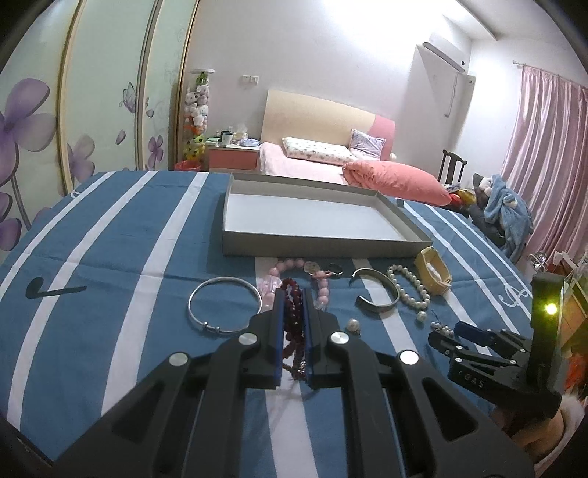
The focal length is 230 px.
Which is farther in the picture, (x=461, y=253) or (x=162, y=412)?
(x=461, y=253)

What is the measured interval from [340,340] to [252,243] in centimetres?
19.8

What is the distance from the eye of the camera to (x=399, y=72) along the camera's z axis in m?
1.865

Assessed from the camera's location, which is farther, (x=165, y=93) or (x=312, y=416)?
(x=165, y=93)

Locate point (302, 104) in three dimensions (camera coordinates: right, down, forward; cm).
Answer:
(8.8, -134.2, 194.6)

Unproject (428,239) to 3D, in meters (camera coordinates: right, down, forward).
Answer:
(0.230, -0.002, 0.337)

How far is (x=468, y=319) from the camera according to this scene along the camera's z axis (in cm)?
23.5

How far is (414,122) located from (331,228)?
9.128ft

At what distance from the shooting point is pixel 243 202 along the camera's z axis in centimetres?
38.0

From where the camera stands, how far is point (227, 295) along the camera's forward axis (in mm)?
215

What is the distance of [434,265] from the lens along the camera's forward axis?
0.317 metres

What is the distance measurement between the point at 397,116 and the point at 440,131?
2.600 ft

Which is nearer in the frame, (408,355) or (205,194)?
(408,355)

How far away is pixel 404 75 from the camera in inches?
74.52

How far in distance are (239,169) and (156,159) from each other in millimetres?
766

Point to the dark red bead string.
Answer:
[294,324]

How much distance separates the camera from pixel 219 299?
20.9cm

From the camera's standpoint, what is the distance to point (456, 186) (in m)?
2.119
